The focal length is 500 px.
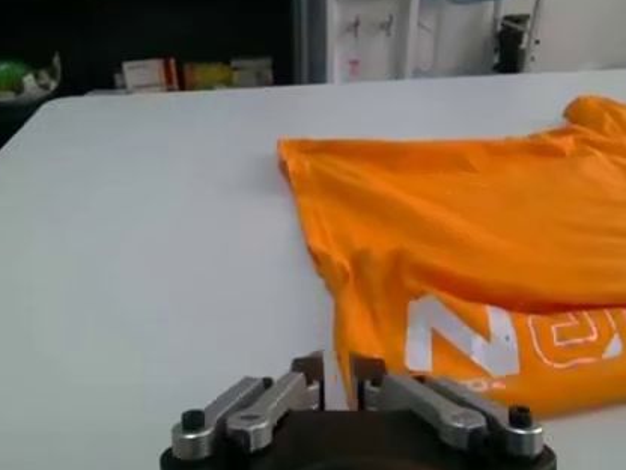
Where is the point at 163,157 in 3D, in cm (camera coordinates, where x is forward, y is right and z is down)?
(49.7, -15.0, -7.7)

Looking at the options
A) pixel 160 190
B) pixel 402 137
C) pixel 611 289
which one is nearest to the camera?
pixel 611 289

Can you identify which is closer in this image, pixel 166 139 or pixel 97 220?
pixel 97 220

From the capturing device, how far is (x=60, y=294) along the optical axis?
0.319m

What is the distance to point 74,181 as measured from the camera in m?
0.454

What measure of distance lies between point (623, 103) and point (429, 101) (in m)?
0.220

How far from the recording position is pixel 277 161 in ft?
1.553

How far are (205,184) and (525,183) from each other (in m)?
0.283

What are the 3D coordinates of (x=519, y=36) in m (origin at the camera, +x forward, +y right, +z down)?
(1.842, 0.771, -0.736)

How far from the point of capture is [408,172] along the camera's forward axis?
452mm

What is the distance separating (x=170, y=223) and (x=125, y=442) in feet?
0.641

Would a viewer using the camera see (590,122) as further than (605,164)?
Yes

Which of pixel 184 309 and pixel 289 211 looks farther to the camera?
pixel 289 211

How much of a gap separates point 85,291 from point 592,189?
40.6 centimetres

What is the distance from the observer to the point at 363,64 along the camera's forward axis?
162.9cm

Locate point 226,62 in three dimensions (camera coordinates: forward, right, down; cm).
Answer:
(183.9, -32.0, -63.5)

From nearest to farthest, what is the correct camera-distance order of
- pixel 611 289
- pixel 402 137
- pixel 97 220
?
pixel 611 289, pixel 97 220, pixel 402 137

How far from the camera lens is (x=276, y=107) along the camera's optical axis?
61.3cm

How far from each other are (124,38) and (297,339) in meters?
1.793

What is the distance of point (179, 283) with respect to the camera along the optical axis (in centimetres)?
32.6

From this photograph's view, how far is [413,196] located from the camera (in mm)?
406

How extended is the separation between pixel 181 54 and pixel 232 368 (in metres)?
1.777

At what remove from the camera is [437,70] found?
6.631 feet
